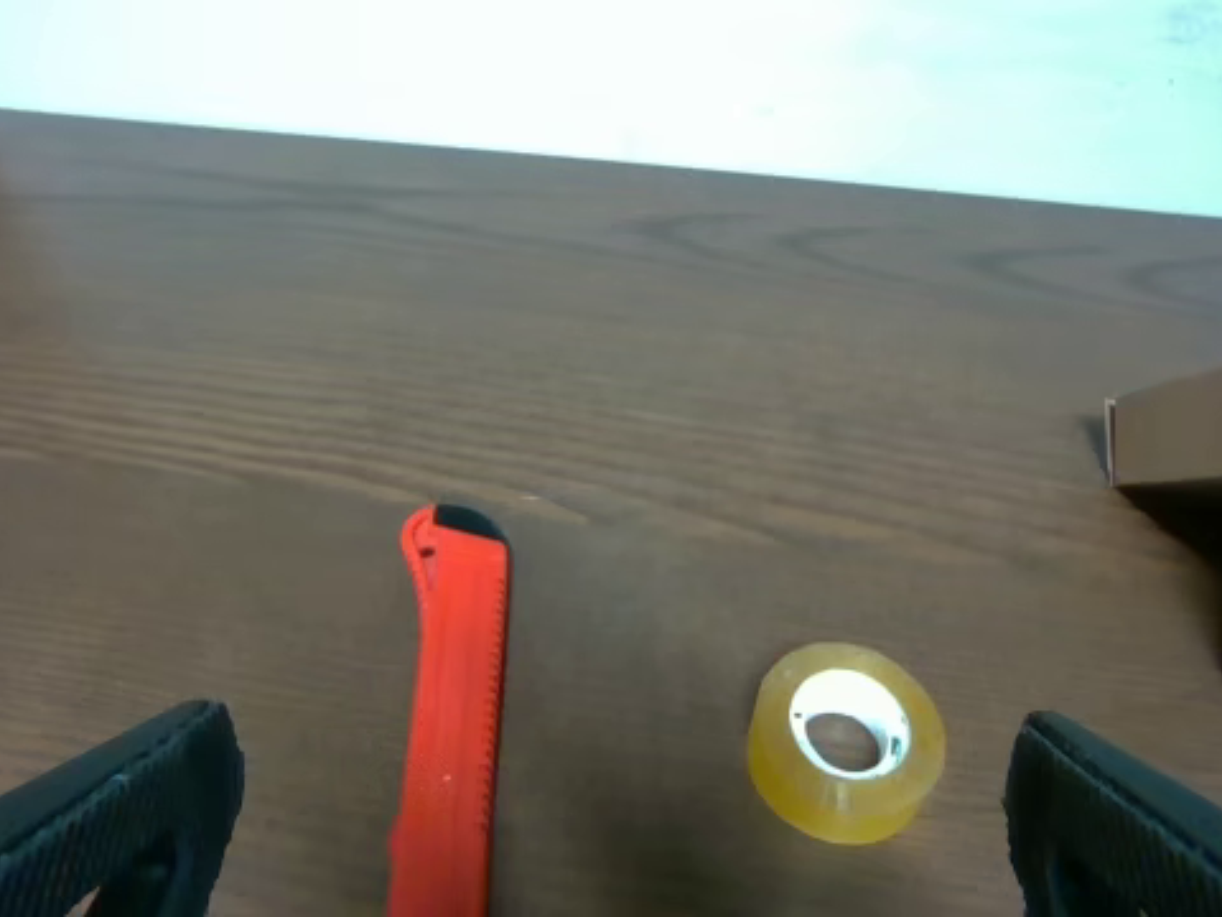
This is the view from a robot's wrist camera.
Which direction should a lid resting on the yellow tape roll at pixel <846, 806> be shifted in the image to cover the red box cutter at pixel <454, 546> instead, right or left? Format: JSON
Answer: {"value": "left"}
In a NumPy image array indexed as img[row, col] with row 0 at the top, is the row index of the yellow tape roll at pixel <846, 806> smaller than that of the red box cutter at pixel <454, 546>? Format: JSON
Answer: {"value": "no"}
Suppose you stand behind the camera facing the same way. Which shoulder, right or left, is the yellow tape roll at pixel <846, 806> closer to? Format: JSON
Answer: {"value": "right"}
